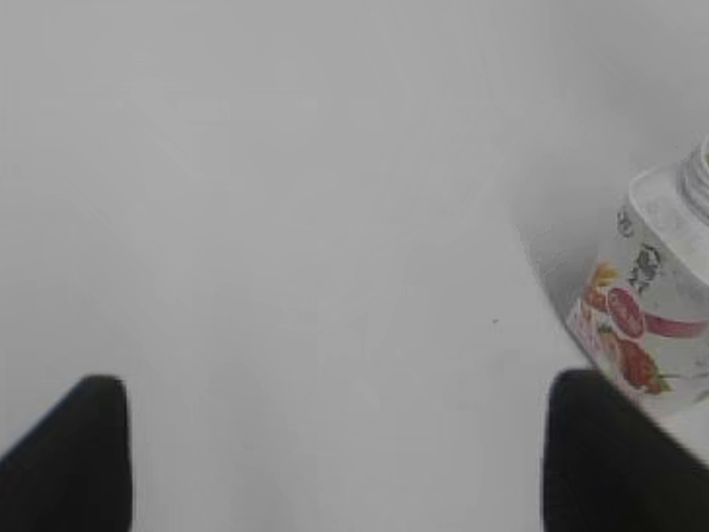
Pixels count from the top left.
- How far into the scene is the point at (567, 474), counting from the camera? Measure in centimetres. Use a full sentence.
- The point at (567, 474) is at a depth of 11.4 centimetres.
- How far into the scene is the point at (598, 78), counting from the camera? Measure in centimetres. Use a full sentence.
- The point at (598, 78) is at a depth of 49.0 centimetres.
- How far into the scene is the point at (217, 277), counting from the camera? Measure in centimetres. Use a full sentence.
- The point at (217, 277) is at a depth of 42.2 centimetres.
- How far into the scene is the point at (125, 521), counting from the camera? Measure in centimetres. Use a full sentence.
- The point at (125, 521) is at a depth of 11.9 centimetres.
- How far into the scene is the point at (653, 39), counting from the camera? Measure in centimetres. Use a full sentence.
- The point at (653, 39) is at a depth of 50.5 centimetres.
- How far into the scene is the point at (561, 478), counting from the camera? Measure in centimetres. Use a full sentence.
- The point at (561, 478) is at a depth of 11.6 centimetres.
